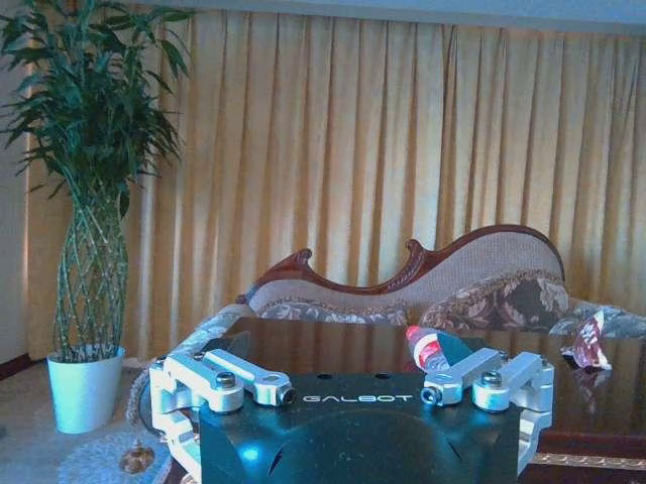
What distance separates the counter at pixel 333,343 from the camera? 74 centimetres
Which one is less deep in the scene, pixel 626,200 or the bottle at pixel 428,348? the bottle at pixel 428,348
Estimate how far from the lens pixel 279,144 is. 255 centimetres
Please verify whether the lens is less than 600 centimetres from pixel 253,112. yep
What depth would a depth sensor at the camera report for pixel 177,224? 254 centimetres
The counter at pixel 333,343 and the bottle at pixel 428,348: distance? 20 centimetres
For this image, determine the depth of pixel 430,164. 255 centimetres
